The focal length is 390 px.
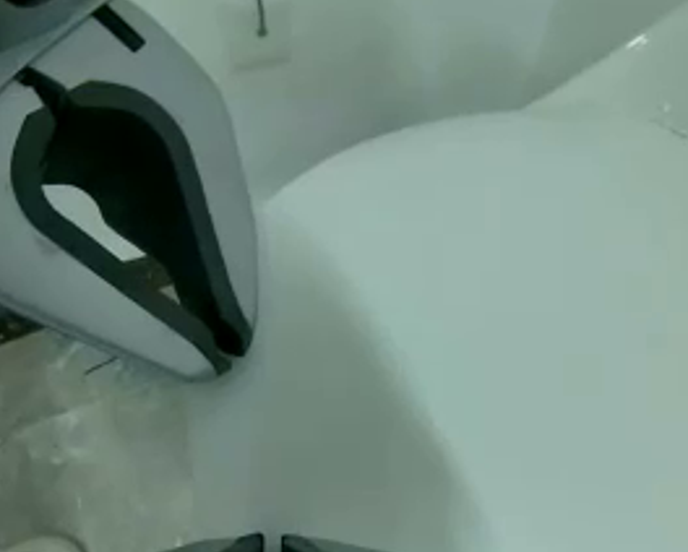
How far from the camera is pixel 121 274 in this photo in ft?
0.296

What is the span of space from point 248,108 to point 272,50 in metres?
0.093

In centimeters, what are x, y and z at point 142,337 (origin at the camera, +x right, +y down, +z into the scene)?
(-5.2, 1.5, 9.3)

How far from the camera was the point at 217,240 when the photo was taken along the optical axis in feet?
0.370

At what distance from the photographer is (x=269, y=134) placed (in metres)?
0.645

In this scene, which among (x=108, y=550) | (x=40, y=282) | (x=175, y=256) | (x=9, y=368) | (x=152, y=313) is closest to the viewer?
(x=40, y=282)

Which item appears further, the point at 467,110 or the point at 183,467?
the point at 467,110

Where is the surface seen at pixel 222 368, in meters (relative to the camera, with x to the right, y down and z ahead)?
(-0.036, 0.027, 0.112)

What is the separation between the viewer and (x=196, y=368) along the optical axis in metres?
0.104

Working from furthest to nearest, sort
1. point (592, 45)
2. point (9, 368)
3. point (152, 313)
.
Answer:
point (592, 45)
point (9, 368)
point (152, 313)

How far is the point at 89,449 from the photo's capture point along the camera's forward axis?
0.484m

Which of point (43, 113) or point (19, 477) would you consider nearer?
point (43, 113)

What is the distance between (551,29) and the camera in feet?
2.421

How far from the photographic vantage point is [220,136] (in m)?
0.115

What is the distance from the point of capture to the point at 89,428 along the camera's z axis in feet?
1.656

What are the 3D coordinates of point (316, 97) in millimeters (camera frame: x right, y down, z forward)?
(-39, -295, 640)

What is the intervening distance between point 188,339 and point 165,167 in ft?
0.166

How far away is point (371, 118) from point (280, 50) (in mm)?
217

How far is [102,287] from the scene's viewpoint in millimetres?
85

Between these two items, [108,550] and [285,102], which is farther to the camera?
[285,102]

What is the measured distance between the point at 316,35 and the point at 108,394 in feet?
2.134

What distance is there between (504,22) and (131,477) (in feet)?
3.290

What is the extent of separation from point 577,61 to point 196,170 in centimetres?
92.3
